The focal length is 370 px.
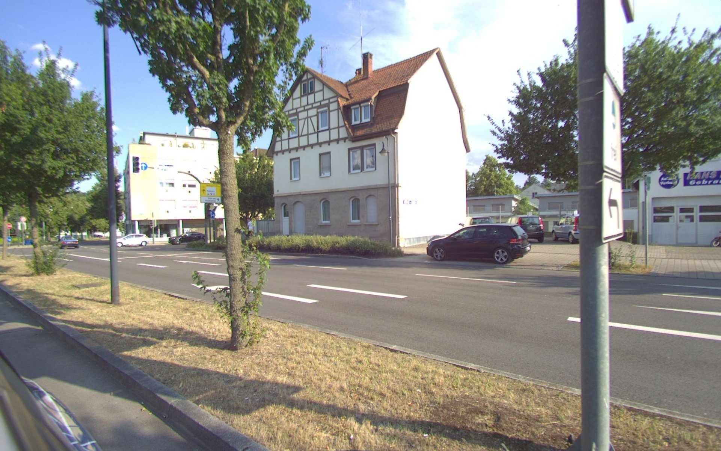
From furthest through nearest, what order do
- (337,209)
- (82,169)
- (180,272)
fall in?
(337,209)
(180,272)
(82,169)

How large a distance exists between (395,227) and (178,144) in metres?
45.3

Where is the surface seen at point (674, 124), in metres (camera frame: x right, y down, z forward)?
(9.75, -2.95, 11.44)

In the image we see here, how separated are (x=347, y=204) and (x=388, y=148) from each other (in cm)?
434

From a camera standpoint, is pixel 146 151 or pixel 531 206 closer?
pixel 531 206

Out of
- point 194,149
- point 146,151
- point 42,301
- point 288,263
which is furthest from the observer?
point 194,149

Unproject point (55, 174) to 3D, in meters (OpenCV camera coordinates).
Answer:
(-8.31, -1.35, 10.41)

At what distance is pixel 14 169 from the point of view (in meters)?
11.7

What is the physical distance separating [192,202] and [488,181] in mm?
56968

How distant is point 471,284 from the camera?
9.89 meters

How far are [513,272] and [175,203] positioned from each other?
5058 centimetres

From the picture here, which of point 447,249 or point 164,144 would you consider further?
point 164,144

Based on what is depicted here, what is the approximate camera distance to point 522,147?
552 inches

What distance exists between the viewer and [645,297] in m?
7.62

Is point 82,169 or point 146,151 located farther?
point 146,151

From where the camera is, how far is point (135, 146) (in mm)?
51011

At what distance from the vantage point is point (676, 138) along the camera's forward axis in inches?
429

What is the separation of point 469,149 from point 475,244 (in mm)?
15335

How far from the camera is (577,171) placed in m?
12.6

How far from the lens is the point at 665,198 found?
21753mm

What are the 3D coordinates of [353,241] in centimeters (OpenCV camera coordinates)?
(-9, 87, 1901)

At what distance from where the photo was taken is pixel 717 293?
788cm

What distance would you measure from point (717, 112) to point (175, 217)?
180 feet
